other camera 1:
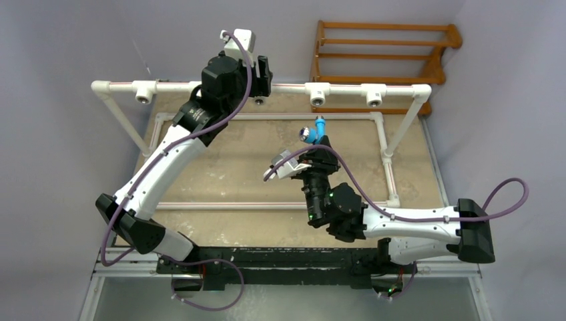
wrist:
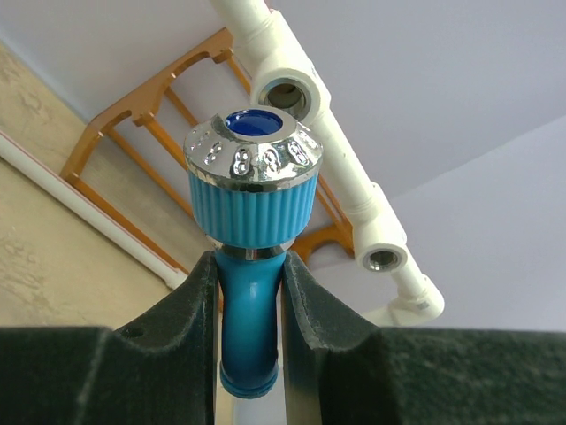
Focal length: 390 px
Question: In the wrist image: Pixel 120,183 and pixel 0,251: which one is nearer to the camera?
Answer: Pixel 0,251.

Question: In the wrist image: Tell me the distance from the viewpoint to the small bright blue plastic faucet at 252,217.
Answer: Roughly 0.100 metres.

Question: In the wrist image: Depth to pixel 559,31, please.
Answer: Roughly 0.653 metres.

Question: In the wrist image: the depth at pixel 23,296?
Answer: Roughly 0.409 metres.

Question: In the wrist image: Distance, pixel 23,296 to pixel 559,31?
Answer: Roughly 0.868 metres.

